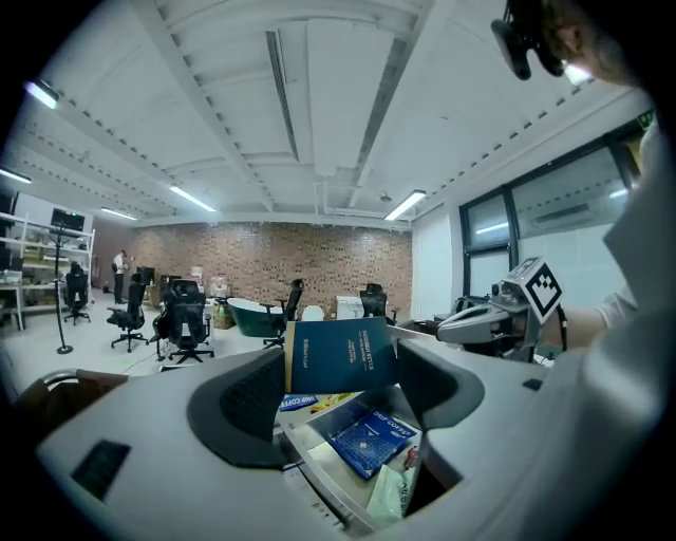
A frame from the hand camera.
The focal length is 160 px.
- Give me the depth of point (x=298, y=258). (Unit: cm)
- 347.3 centimeters.
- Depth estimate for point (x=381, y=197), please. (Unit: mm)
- 2407 millimeters.
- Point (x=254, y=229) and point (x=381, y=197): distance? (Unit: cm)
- 284.0 centimeters.
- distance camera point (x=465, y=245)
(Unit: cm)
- 247.2 centimeters.
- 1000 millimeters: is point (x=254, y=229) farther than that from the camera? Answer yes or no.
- Yes.
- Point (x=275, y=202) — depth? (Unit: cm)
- 335.7 centimeters.
